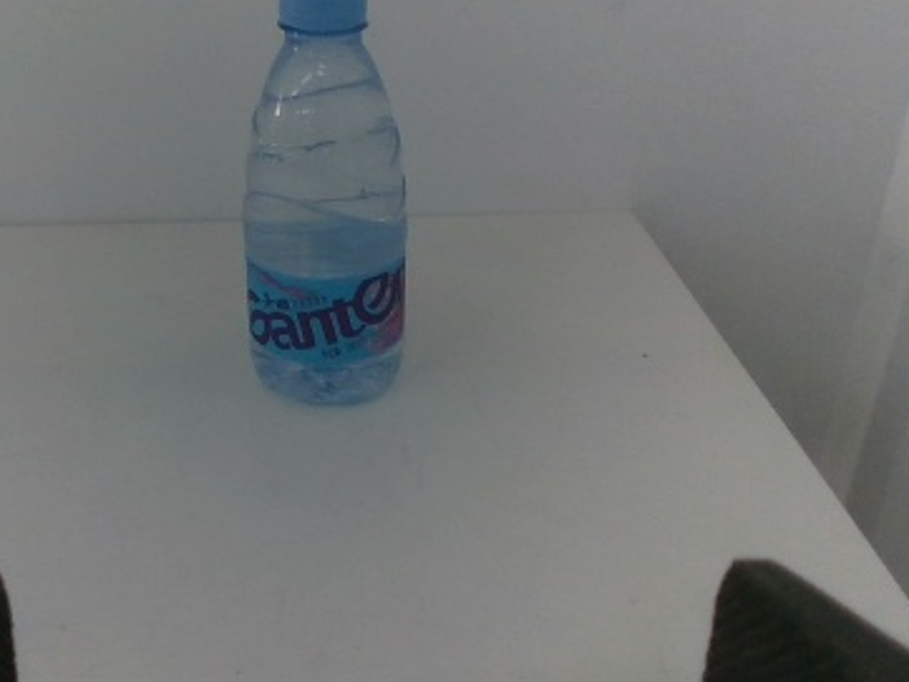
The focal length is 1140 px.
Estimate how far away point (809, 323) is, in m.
0.677
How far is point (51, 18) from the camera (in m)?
0.580
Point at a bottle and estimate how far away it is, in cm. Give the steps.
Location: (331, 190)
Edge pixels: (245, 188), (406, 188)
Span in the image = 406 - 245 = 161 px
Real span ≈ 6.1 cm
Distance from the camera = focal length * real span / span in the image = 1140 * 6.1 / 161 = 43.2 cm
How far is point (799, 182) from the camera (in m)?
0.631
